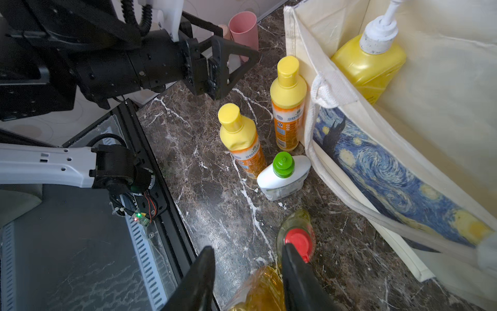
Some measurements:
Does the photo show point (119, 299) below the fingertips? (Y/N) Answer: Y
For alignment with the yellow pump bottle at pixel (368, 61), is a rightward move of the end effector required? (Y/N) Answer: Y
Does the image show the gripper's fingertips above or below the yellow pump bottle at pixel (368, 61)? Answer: Below
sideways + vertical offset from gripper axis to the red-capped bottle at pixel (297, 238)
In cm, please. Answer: Right 5.2 cm; down 6.9 cm
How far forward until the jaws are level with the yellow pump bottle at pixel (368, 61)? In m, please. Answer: Around 0.187 m
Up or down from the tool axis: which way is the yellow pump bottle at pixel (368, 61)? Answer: Up
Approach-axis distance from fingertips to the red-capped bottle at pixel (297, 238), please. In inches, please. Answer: Around 2.6 in
